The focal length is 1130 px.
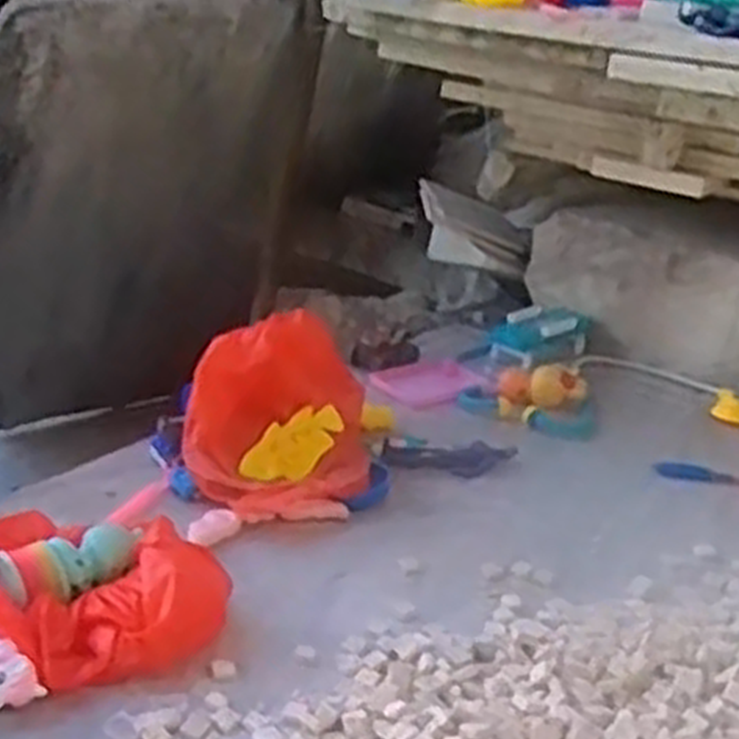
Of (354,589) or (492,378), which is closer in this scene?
(354,589)

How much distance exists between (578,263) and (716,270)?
15.1cm

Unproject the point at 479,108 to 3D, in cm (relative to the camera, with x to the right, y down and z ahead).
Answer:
(12.9, -30.8, 139.1)

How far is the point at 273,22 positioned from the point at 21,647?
3.142 feet

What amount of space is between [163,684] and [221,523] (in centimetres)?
20.5

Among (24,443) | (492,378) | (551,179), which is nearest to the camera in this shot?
(492,378)

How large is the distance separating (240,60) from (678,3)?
0.616 m

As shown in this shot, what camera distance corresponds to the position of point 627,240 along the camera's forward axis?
4.314ft

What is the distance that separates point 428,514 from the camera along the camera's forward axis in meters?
0.991

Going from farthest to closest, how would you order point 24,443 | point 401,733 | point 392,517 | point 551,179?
point 24,443 → point 551,179 → point 392,517 → point 401,733

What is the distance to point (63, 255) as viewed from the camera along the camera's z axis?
65.13 inches

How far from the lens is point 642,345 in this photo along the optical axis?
1.333m

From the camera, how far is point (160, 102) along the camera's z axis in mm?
1434

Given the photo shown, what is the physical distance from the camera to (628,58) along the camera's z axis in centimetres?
105.0

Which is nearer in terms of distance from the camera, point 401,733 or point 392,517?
point 401,733

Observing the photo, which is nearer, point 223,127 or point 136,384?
point 223,127

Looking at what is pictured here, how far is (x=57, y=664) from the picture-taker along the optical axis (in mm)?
721

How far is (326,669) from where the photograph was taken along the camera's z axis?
2.529 feet

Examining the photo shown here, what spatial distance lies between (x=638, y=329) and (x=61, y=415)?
1.099 metres

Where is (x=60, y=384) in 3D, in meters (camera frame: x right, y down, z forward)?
(-0.541, 0.026, 1.945)

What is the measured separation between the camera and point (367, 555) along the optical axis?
927 mm

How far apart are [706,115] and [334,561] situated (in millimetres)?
549

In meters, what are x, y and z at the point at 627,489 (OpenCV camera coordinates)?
(0.233, 0.110, 1.045)
